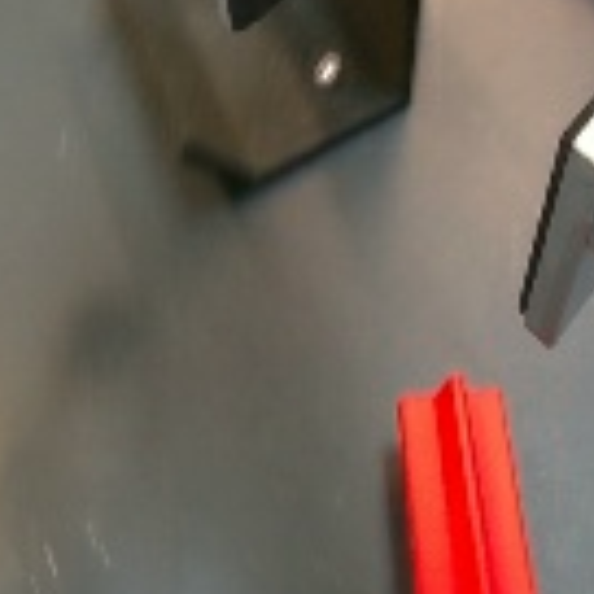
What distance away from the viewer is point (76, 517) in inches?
9.29

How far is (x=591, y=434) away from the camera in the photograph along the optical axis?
238 mm

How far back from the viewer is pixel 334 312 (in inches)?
10.32

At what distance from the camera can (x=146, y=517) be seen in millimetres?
235

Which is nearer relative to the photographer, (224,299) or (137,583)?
(137,583)

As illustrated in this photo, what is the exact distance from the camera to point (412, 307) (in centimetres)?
26.1

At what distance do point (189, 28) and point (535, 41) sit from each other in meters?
0.163

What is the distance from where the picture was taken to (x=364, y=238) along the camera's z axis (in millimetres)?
275

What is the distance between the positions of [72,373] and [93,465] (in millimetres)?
29

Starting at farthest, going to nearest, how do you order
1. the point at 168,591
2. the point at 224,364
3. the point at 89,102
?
the point at 89,102
the point at 224,364
the point at 168,591

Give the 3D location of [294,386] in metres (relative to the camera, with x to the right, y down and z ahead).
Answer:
(0.000, 0.024, 0.250)

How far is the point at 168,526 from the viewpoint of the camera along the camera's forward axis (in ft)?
0.765

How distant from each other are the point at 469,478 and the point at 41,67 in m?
0.236

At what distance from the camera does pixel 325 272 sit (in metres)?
0.269

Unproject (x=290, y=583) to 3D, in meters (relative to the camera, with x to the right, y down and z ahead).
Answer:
(-0.002, 0.069, 0.224)

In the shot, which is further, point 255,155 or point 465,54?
point 465,54

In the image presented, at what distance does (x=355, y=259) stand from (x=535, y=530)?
10.1cm

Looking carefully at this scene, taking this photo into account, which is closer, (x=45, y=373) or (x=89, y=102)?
(x=45, y=373)

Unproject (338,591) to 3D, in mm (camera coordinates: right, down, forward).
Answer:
(14, 71, 222)

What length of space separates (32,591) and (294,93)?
0.174m

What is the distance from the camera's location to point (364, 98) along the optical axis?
0.294 m

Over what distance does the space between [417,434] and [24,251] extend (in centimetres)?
16.5

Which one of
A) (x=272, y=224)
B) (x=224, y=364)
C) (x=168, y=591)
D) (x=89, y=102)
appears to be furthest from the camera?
(x=89, y=102)
